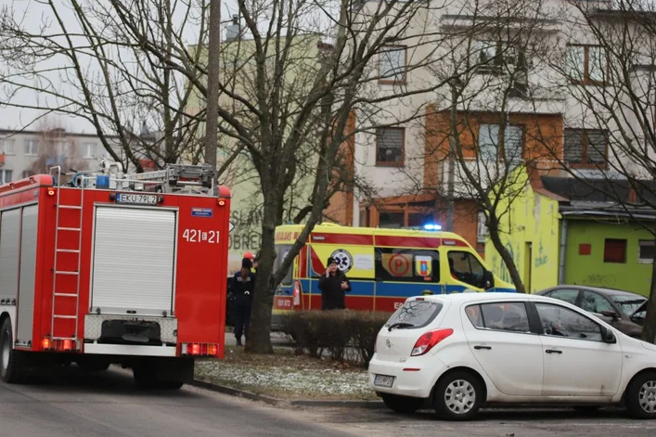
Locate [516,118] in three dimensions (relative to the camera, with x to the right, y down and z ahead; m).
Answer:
(6.31, -3.37, 41.77)

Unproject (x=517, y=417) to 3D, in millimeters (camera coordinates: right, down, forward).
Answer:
(2462, 2586, 16258)

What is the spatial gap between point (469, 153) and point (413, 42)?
13.8 ft

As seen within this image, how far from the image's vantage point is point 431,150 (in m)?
34.3

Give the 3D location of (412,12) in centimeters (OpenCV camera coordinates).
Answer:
(146, -356, 2142)

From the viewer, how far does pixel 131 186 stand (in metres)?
17.3

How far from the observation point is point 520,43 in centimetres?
2072

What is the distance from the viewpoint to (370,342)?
69.6 feet

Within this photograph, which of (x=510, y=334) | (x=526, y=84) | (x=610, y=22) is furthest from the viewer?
(x=526, y=84)

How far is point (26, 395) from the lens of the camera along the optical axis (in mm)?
16169

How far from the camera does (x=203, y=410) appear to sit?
15545 mm

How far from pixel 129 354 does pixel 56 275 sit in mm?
1483

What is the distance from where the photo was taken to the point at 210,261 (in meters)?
17.4

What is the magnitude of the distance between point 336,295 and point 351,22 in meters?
6.95

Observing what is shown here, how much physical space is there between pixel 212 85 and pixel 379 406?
6.21 metres

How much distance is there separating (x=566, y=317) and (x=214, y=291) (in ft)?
16.0

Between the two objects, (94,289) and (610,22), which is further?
(610,22)

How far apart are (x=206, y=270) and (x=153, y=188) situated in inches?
54.7

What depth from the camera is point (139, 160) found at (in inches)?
1071

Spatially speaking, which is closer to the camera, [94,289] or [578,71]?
[94,289]

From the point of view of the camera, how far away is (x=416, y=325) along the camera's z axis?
15.5m

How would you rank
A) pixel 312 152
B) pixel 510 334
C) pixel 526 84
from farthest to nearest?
pixel 312 152 → pixel 526 84 → pixel 510 334

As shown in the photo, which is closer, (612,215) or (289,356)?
(289,356)
